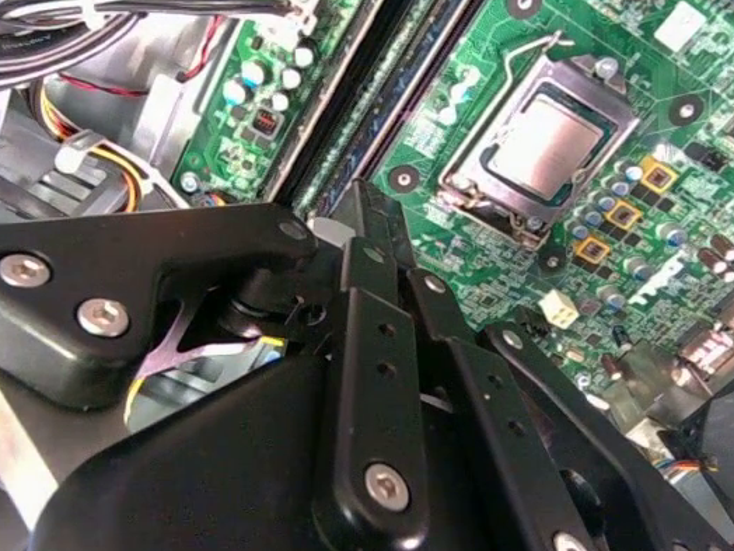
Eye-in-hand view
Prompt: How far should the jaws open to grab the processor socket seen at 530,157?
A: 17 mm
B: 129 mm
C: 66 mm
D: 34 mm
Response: C

